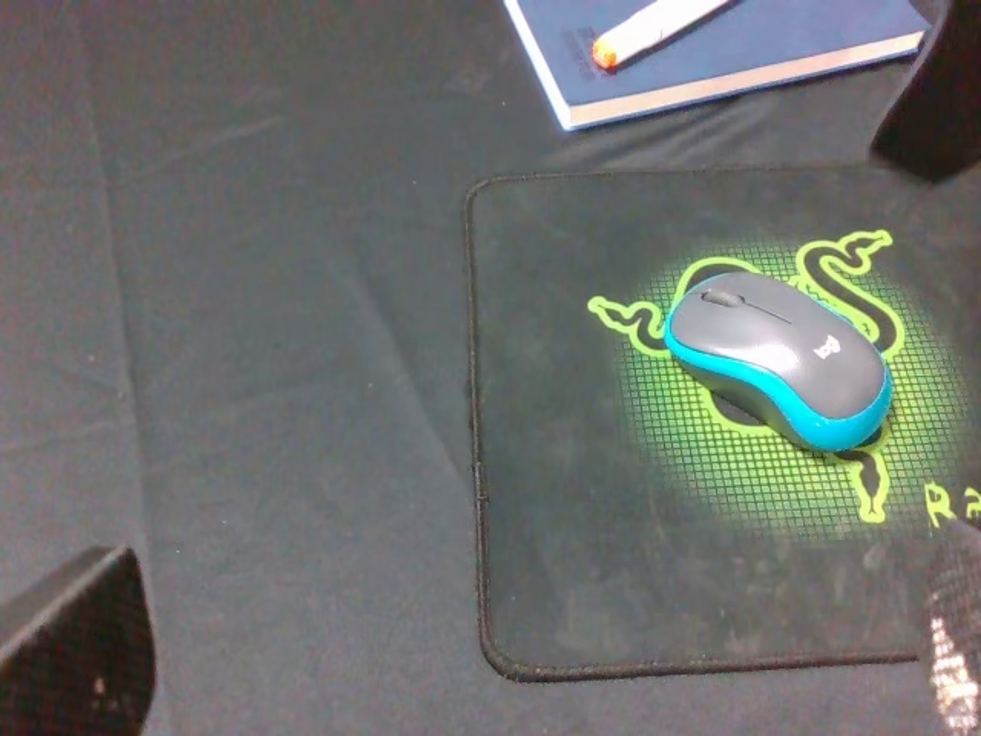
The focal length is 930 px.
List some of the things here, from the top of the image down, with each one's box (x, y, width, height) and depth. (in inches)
blue book: [504, 0, 425, 130]; 19.6 in
black green mouse pad: [468, 167, 513, 514]; 14.5 in
blue and gray computer mouse: [665, 271, 227, 181]; 14.5 in

